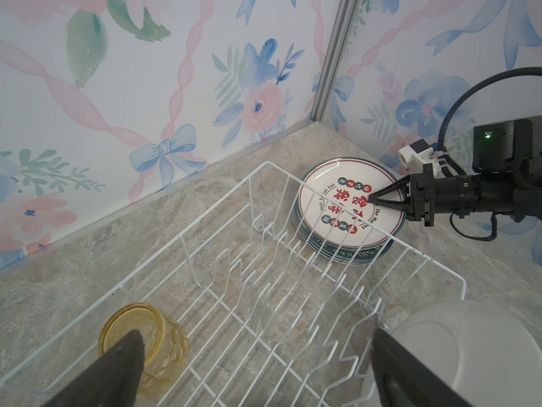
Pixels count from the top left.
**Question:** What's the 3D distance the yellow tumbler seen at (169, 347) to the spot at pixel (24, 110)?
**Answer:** 33.8 cm

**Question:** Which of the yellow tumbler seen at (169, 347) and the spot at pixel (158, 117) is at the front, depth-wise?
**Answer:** The yellow tumbler seen at (169, 347)

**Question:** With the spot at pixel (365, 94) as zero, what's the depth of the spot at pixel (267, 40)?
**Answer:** -16.4 cm

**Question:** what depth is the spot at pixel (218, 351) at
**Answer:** 32.0 cm

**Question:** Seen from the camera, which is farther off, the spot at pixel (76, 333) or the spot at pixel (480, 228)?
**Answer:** The spot at pixel (480, 228)

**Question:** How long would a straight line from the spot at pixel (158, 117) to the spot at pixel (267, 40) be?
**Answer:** 27.9 cm

